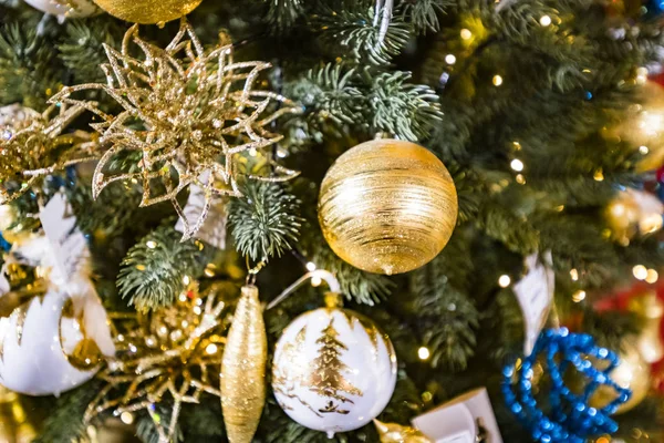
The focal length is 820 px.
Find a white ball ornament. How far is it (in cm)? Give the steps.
Location: (333, 370)
Opposite edges: (300, 316), (366, 423)
Size in the image = sqrt((366 - 300)^2 + (423 - 316)^2) = 126 px
Actual size: about 7.9 cm
Distance from the camera = focal length * actual size / size in the image = 820 * 7.9 / 126 = 51.4 cm
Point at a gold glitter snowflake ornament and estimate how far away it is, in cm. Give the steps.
Location: (183, 117)
Opposite edges: (59, 93), (280, 137)
Size in the image = sqrt((280 - 59)^2 + (137 - 93)^2) = 225 px
Actual size: about 13.8 cm
Distance from the camera = focal length * actual size / size in the image = 820 * 13.8 / 225 = 50.3 cm
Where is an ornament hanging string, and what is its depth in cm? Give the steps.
Location: (301, 281)
Opposite edges: (266, 308), (335, 277)
Size in the image = sqrt((335 - 266)^2 + (308 - 277)^2) = 76 px
Actual size: about 5.0 cm
Distance from the camera = focal length * actual size / size in the image = 820 * 5.0 / 76 = 53.9 cm
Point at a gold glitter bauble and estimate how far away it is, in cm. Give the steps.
Location: (387, 206)
Opposite edges: (319, 213), (456, 199)
Size in the image = sqrt((456 - 319)^2 + (213 - 199)^2) = 138 px
Actual size: about 8.0 cm
Distance from the camera = focal length * actual size / size in the image = 820 * 8.0 / 138 = 47.5 cm
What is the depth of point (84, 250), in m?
0.564
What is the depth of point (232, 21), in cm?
56.7
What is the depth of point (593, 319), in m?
0.632
